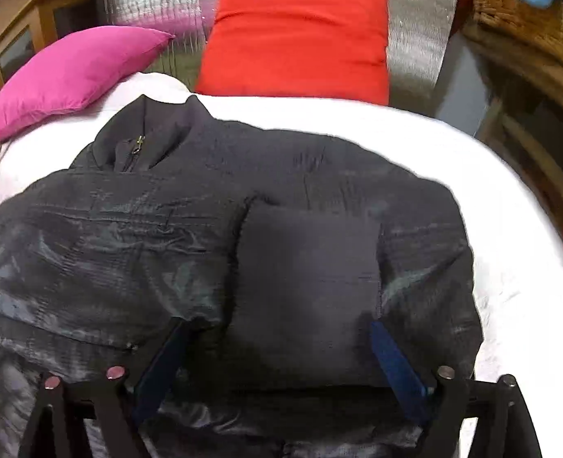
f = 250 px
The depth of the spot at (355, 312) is 10.7 cm.
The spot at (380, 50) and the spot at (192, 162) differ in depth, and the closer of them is the spot at (192, 162).
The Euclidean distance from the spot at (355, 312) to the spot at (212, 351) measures 6.7 cm.
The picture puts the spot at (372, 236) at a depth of 13.4 cm.
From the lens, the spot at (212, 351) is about 9.7 cm away.
